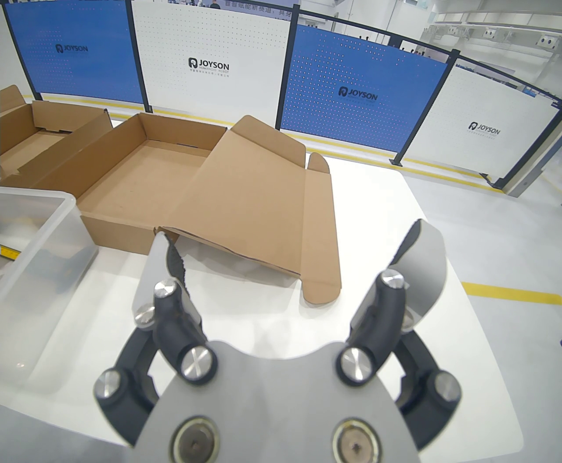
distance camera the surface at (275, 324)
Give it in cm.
~27.0 centimeters

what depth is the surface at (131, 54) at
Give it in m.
~1.916 meters

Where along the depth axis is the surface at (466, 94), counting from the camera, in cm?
~189.1 centimeters

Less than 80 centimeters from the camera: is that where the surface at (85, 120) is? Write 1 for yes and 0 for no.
1

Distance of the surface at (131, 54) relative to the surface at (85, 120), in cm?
~227.4 centimeters

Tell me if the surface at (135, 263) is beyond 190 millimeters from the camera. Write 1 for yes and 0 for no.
1

